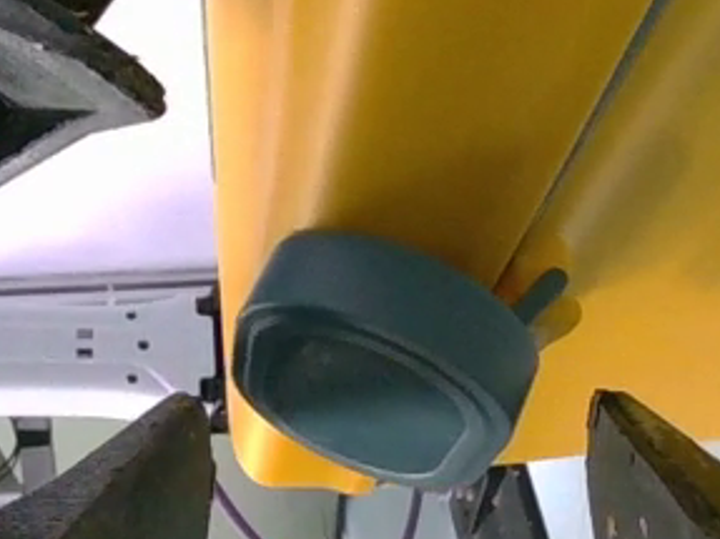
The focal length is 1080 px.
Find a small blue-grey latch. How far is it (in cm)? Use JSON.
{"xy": [382, 352], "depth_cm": 11.4}
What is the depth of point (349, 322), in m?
0.11
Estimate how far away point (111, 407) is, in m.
0.56
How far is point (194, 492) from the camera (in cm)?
13.3
